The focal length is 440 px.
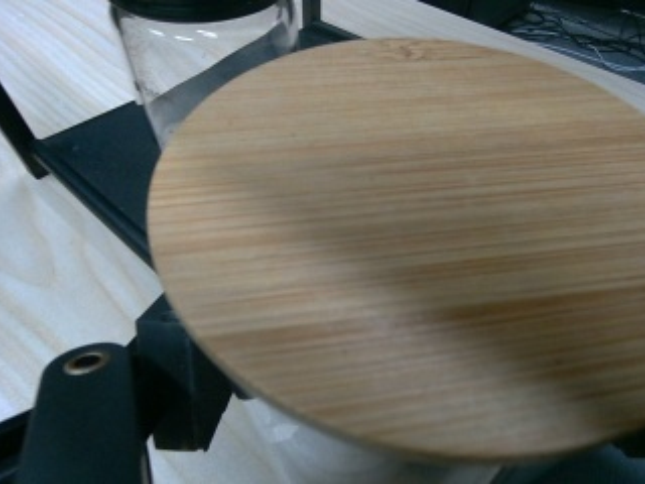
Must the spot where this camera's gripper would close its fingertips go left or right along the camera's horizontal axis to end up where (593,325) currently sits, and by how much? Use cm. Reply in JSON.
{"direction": "right", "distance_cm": 1.9}

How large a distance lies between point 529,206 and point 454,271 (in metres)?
0.019

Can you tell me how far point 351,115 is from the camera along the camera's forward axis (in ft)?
0.266

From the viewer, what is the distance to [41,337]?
6.71 inches

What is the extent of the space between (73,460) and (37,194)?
0.202 m

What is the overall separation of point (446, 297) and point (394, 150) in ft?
0.096

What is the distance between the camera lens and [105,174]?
0.697 ft

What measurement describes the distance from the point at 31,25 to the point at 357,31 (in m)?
0.244

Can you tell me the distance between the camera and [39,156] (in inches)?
8.32

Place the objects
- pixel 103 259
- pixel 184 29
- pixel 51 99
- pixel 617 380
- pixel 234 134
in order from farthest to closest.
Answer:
pixel 51 99 > pixel 103 259 > pixel 184 29 > pixel 234 134 > pixel 617 380

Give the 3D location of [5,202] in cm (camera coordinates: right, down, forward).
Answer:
(-14.9, -1.9, 21.7)

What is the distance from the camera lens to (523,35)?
1.694 metres

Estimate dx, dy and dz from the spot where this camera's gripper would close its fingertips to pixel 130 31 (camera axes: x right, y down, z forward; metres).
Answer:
(-0.073, -0.068, 0.021)

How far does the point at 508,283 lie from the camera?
6.0 centimetres

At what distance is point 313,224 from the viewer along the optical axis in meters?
0.066

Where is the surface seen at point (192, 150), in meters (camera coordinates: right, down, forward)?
(-0.022, -0.015, 0.076)

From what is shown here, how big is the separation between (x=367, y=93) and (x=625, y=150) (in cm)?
4.9

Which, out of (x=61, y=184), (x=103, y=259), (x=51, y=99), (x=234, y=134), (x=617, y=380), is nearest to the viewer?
(x=617, y=380)

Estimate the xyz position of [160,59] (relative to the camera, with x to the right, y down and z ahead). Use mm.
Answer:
(-48, -54, 133)

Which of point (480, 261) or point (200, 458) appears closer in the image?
point (480, 261)

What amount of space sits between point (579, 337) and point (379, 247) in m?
0.029

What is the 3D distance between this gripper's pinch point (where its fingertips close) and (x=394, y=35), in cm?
29.2

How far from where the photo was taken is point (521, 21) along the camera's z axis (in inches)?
69.84

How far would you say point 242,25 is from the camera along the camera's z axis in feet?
0.420

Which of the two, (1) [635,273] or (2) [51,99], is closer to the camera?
(1) [635,273]

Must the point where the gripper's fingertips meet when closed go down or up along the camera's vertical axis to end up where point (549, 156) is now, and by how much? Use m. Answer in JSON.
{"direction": "up", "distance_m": 0.022}

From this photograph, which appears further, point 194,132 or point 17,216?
point 17,216
